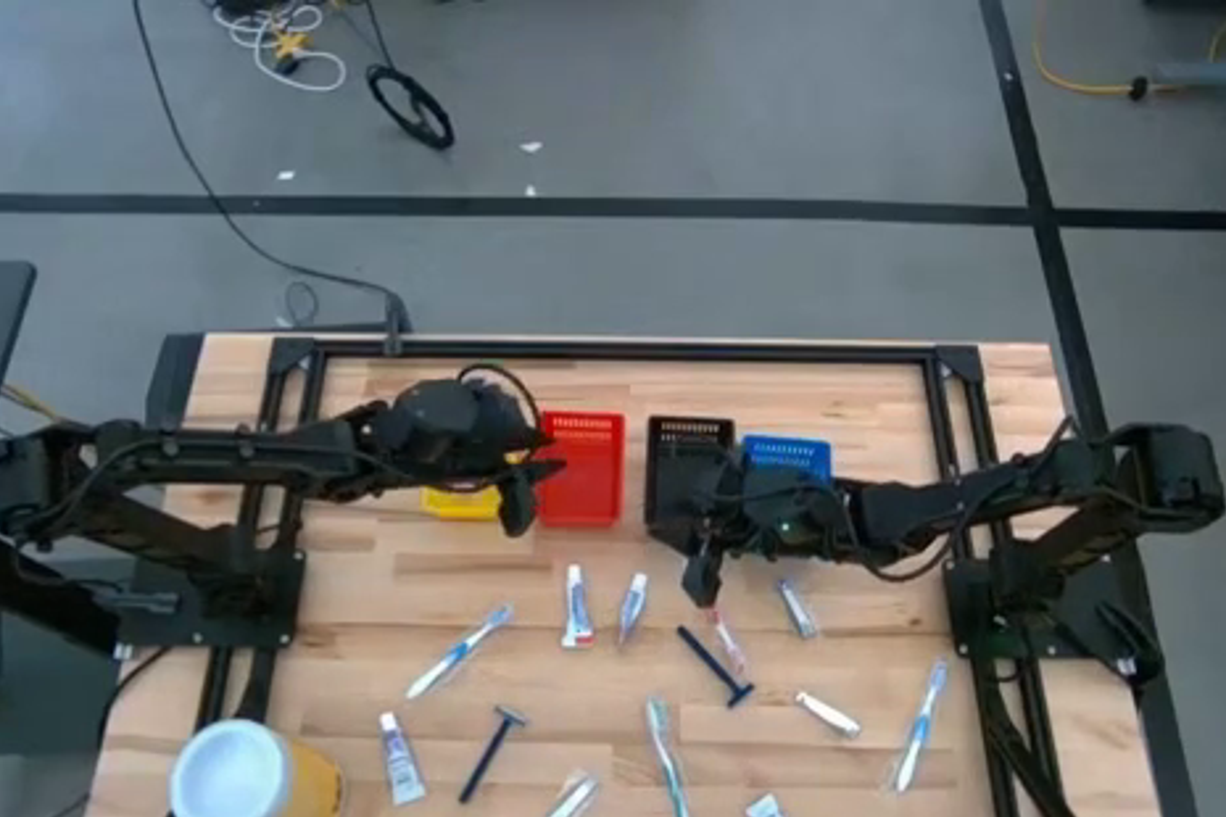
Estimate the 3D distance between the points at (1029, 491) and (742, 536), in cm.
27.9
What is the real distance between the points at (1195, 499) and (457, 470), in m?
0.646
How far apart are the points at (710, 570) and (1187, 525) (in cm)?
41.3
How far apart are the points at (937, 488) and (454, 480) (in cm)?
47.0
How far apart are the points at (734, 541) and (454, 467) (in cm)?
30.0
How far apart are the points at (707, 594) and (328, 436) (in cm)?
40.6
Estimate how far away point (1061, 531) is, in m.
0.830
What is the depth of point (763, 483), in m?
0.797
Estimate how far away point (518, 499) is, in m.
0.848
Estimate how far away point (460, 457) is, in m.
0.844
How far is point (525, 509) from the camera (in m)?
0.843
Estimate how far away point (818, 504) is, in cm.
78.1
